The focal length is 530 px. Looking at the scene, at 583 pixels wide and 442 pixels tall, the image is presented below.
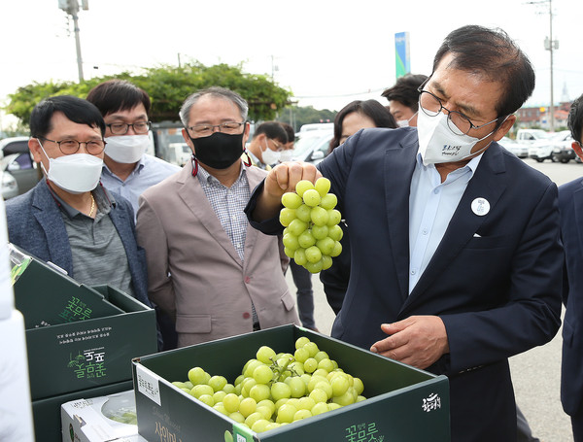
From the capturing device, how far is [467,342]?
160 centimetres

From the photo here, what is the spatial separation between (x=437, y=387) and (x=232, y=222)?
1.79 metres

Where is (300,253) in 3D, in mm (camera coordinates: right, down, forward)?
(27, 94, 1549)

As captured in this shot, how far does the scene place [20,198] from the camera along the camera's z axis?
2328mm

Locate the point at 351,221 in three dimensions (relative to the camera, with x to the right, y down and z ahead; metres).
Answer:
(0.22, 0.00, 1.97)

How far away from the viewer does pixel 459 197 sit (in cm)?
186

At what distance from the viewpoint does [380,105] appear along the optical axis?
3.84m

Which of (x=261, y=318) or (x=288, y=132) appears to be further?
(x=288, y=132)

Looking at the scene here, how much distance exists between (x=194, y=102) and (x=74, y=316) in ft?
5.04

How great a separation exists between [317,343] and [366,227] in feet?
1.63

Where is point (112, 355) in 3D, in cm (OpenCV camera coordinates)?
(-59, 44, 174)

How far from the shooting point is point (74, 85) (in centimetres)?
1226

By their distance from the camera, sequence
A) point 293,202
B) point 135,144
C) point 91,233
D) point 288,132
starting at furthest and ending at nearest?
point 288,132
point 135,144
point 91,233
point 293,202

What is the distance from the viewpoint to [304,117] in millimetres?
36594

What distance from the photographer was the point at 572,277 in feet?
7.19

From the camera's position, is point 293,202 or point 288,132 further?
point 288,132

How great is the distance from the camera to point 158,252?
2.68 meters

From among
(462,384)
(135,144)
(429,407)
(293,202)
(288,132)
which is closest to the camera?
(429,407)

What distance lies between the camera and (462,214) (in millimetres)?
1736

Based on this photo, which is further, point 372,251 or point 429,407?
point 372,251

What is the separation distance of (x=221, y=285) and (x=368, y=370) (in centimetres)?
137

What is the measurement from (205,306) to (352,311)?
39.2 inches

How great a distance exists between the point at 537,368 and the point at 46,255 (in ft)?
13.0
